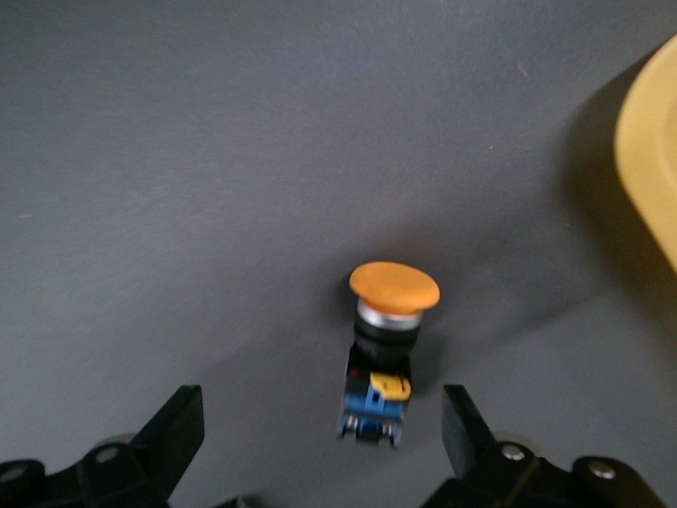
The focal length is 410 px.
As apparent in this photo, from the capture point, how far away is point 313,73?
17.0 cm

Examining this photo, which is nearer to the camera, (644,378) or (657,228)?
(657,228)

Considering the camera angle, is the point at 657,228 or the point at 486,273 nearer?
the point at 657,228

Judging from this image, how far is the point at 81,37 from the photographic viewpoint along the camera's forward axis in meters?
0.172

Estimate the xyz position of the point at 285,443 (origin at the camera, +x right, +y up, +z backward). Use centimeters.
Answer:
(-3.2, -10.7, -23.1)

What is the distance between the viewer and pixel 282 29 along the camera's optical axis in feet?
0.545

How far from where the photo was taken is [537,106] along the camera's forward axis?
16.7cm

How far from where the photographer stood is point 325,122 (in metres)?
0.176

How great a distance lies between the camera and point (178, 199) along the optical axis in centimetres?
19.1

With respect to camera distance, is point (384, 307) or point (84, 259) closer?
point (384, 307)

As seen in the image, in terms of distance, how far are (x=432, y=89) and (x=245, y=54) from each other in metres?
0.079

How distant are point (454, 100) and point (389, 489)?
8.33 inches

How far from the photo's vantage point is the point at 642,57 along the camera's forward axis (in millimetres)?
158

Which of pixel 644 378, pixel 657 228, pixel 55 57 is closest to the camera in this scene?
pixel 657 228

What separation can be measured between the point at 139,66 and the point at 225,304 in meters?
0.114

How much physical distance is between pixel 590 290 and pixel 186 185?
0.194m

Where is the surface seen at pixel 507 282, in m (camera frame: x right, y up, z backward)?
(0.078, -0.012, -0.192)

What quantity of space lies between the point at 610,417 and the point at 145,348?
0.812 feet

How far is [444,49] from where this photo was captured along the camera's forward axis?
0.538 feet

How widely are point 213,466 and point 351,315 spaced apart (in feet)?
0.423

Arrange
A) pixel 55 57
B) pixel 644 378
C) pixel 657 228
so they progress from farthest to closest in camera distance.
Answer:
pixel 644 378 → pixel 55 57 → pixel 657 228

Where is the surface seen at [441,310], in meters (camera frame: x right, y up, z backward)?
(0.049, -0.027, -0.199)

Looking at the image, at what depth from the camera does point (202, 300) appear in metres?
0.207
